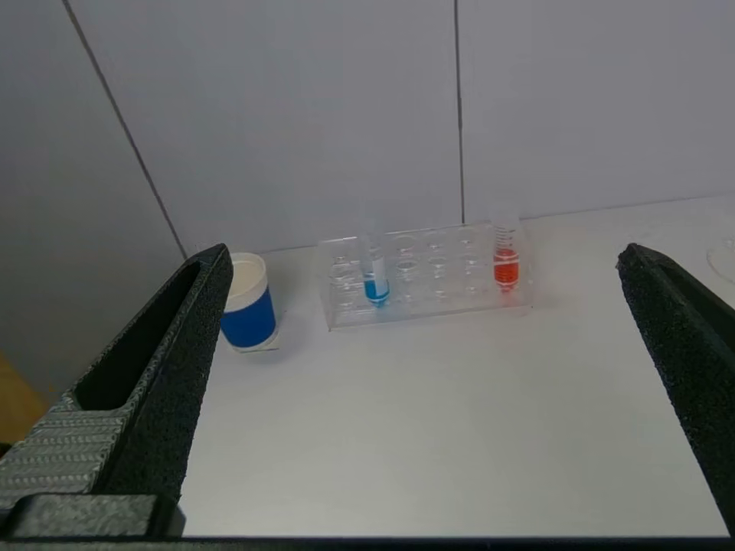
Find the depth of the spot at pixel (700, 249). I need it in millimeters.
582 mm
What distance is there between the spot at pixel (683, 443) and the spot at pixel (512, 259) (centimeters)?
24.5 cm
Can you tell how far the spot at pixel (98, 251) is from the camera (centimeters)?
76.2 cm
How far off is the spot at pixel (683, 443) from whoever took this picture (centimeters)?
40.5 cm
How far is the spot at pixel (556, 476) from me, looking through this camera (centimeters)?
40.3 cm
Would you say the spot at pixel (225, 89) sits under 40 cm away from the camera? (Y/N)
N
